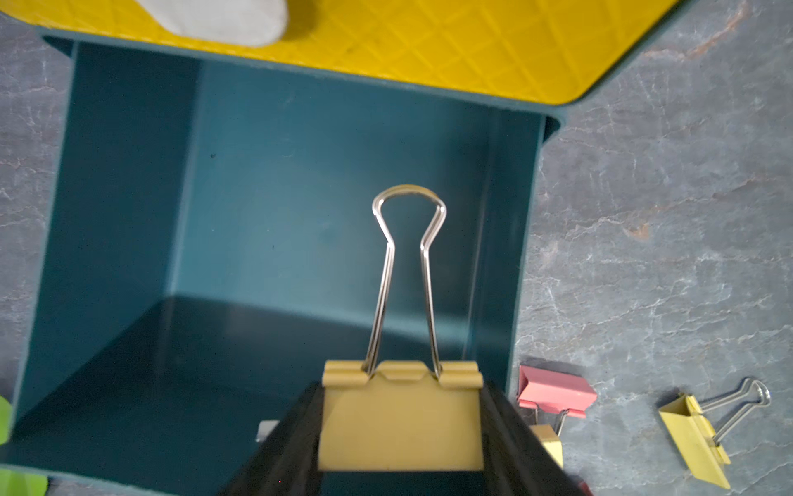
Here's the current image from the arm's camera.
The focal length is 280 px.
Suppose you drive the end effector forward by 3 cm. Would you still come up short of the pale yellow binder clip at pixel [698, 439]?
Yep.
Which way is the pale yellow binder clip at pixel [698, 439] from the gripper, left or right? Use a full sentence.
The pale yellow binder clip at pixel [698, 439] lies to the gripper's right.
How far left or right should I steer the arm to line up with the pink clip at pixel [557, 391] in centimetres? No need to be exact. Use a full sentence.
The lateral move that lines the hand up with the pink clip at pixel [557, 391] is 12 cm to the right.
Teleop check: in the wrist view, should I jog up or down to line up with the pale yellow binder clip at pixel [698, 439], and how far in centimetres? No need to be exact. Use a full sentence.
In the gripper's frame, the pale yellow binder clip at pixel [698, 439] sits relative to its pointing line, up or down, at 12 cm down.
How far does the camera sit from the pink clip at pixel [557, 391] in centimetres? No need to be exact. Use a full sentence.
The estimated depth of the pink clip at pixel [557, 391] from the camera is 21 cm.
